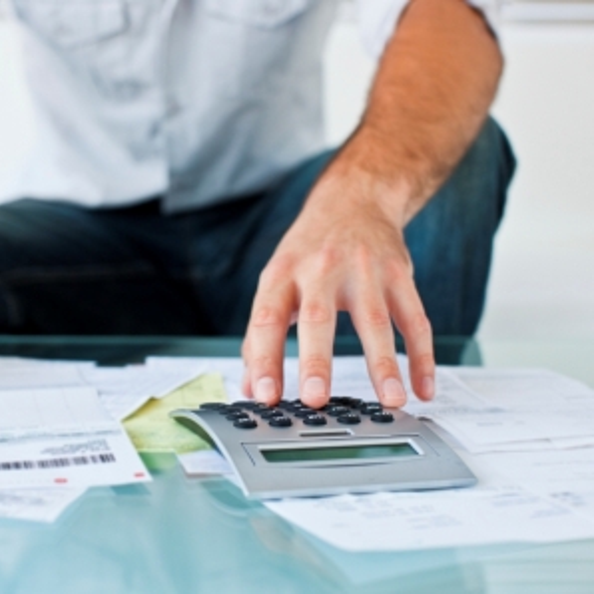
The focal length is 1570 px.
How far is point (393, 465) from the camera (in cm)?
77.5
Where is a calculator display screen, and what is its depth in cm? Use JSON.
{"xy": [337, 453], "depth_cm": 78.5}
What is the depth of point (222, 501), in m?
0.77
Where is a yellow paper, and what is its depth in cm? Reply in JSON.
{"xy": [164, 427], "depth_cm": 87.6}
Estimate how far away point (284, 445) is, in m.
0.79
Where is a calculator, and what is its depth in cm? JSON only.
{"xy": [325, 449], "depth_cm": 78.8}
